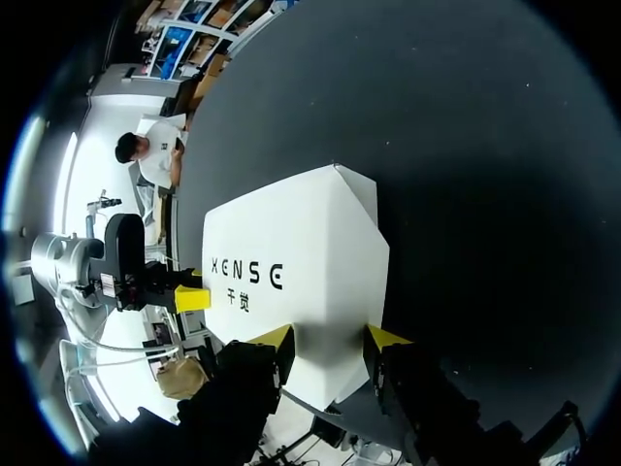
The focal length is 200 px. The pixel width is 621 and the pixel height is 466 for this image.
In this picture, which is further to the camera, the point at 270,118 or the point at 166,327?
the point at 166,327

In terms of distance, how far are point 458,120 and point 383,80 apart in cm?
6.7

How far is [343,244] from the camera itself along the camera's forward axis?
0.100 meters

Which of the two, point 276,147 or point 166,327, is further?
point 166,327

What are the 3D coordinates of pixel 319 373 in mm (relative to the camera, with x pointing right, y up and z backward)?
(-3, -71, -101)

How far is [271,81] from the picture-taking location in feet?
0.660

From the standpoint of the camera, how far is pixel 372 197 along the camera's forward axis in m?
0.122

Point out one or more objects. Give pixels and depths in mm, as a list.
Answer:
- box [292, 273]: 113 mm

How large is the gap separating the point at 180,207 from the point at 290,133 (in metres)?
0.558

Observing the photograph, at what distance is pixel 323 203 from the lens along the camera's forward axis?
99 mm

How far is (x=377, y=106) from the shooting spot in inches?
4.64

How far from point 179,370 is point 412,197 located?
289.7 centimetres

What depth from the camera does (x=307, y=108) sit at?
0.527ft

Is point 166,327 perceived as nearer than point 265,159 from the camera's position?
No

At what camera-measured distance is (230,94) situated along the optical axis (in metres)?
0.293

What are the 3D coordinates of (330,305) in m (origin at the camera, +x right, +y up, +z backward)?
(0.003, -0.028, -0.099)

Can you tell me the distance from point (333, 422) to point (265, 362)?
178mm

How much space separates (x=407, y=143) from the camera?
4.28 inches
